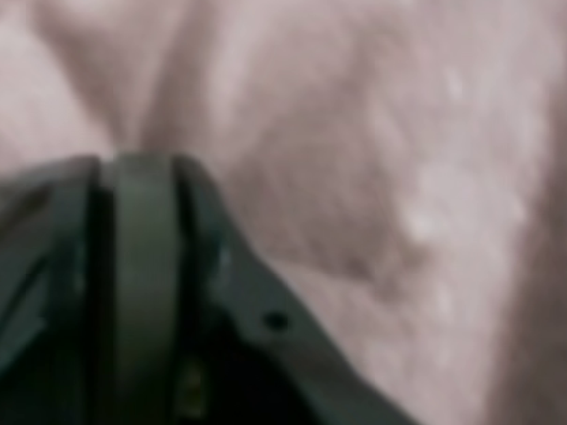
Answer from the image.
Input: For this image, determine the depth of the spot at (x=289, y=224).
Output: 13.1 cm
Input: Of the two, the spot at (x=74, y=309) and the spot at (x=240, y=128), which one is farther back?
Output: the spot at (x=240, y=128)
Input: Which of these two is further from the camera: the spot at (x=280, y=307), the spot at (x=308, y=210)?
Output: the spot at (x=308, y=210)
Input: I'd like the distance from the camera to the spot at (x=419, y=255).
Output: 13.6 cm
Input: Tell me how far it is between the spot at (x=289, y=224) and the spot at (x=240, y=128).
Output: 1.9 cm
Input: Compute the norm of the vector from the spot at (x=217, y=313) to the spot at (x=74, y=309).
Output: 1.8 cm
